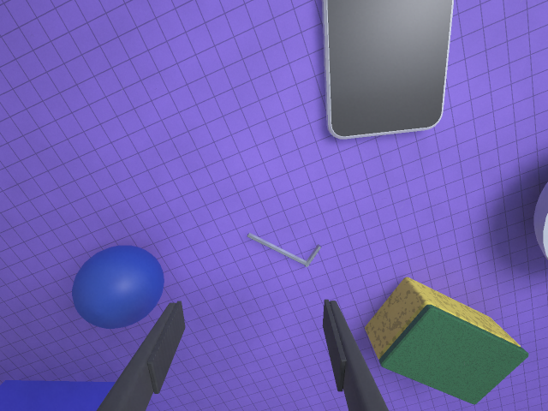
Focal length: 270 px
Is point (514,312) nearer to the camera than the ball at pixel (118,287), or the other way round?
the ball at pixel (118,287)
What's the distance from my viewpoint to point (523,264)? No need to be exact.
23 centimeters
If I'm looking through this camera, how far away is the sponge at pixel (442,342)? No need to be exact.
20 centimeters
Is the hex key at pixel (286,253) in excess of 40 centimeters from the lens? (yes/no)
no
How far is point (290,151) from me, looking through this camera? No need to be exact.
19 centimeters
Say the depth of point (13,219). No need to be exact.
21 centimeters
